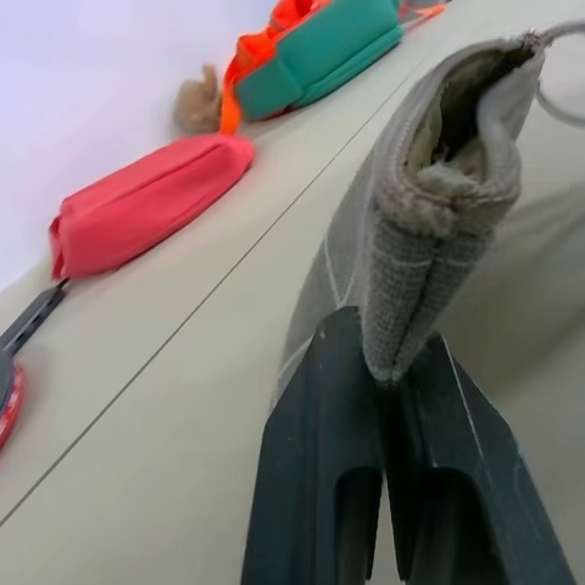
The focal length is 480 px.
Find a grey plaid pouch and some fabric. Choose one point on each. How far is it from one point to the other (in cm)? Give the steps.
Grey plaid pouch: pixel (379, 234), depth ~ 5.8 cm
Fabric: pixel (106, 224), depth ~ 42.9 cm
Offset in the image plane ~ 21.5 cm
Depth offset = 42.9 - 5.8 = 37.1 cm
Straight-line distance = sqrt(offset in the image plane**2 + depth offset**2) = sqrt(21.5**2 + 37.1**2) = 42.9 cm
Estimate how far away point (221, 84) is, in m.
0.693
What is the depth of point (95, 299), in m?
0.404
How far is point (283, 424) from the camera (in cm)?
6.3
